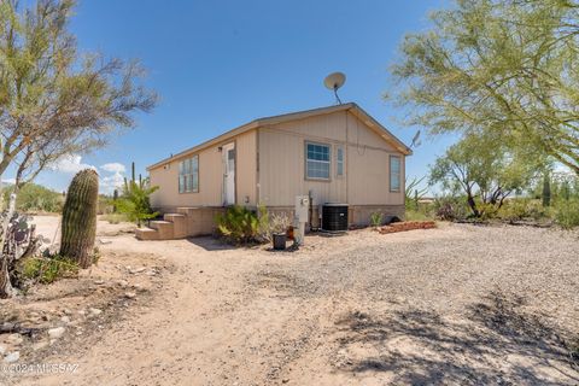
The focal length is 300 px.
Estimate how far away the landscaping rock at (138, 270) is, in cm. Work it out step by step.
Endpoints: (129, 272), (146, 269)
Physical span: about 30.2 cm
Span in the image = sqrt((146 - 129)^2 + (272 - 269)^2) = 17 px
Distance from the camera = focal length * physical span / span in the image = 300 * 30.2 / 17 = 532.9 cm
